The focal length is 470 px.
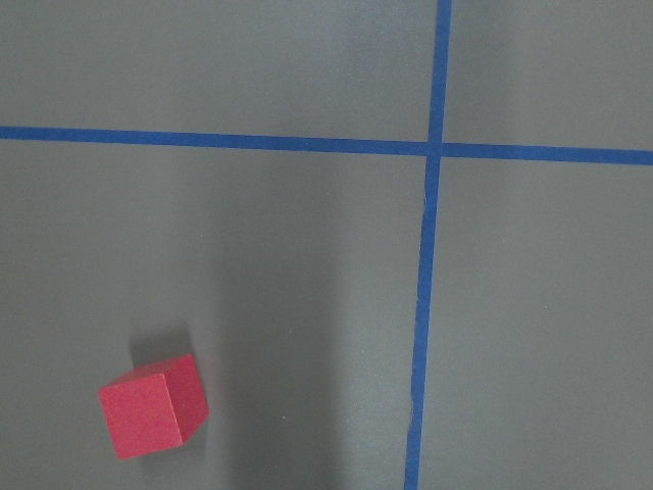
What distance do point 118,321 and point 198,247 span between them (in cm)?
8.7

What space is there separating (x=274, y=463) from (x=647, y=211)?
0.333 m

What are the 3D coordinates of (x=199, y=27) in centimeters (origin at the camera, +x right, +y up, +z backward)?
(-9.6, 16.3, -35.4)

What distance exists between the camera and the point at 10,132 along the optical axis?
369 millimetres

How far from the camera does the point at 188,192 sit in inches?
14.21

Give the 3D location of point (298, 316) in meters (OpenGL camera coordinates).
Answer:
(-0.022, -0.056, -0.359)

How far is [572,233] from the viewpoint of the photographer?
0.339m

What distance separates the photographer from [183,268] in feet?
1.194

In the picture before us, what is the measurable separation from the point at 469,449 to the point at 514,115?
0.249m

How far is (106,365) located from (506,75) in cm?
37.5

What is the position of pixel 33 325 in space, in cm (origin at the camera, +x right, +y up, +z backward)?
(-23.5, -6.6, -37.6)

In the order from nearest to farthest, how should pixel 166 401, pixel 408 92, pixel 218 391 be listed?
1. pixel 166 401
2. pixel 408 92
3. pixel 218 391

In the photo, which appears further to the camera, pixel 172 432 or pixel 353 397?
pixel 353 397

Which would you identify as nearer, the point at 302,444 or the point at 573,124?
the point at 573,124

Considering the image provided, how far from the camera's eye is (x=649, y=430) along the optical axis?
34.2 cm

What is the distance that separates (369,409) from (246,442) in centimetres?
10.0

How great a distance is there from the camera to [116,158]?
0.364 meters

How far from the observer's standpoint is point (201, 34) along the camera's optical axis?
354mm

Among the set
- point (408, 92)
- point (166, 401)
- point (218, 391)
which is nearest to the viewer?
point (166, 401)

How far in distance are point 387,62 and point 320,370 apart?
23.4cm

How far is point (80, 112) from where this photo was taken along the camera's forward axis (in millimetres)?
365

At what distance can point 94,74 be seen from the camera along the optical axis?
36.3cm

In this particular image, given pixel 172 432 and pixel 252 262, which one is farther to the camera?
pixel 252 262
